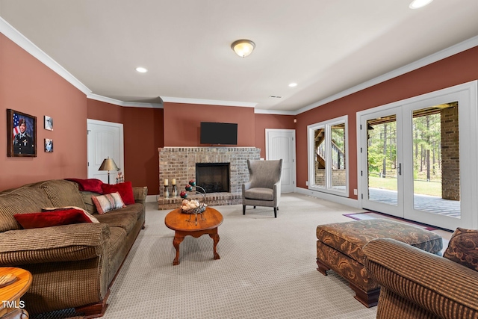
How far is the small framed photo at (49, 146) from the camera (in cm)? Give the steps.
Edges: (48, 138), (48, 152)
Physical size ≈ 20.8 cm
Apparent size = 152 − 138 = 14 px
Focal length ≈ 210 px
Distance = focal length × physical size ÷ apparent size = 210 × 20.8 ÷ 14 = 312.0 cm
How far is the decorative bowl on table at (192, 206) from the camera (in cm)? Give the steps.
Edges: (180, 205), (207, 206)
Physical size ≈ 33.2 cm
Apparent size = √((207 − 180)² + (206 − 205)²) = 27 px
Distance = focal length × physical size ÷ apparent size = 210 × 33.2 ÷ 27 = 258.2 cm
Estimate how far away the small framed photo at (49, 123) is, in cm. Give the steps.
Edges: (48, 115), (48, 130)
Physical size ≈ 21.2 cm
Apparent size = 130 − 115 = 15 px
Distance = focal length × physical size ÷ apparent size = 210 × 21.2 ÷ 15 = 296.8 cm
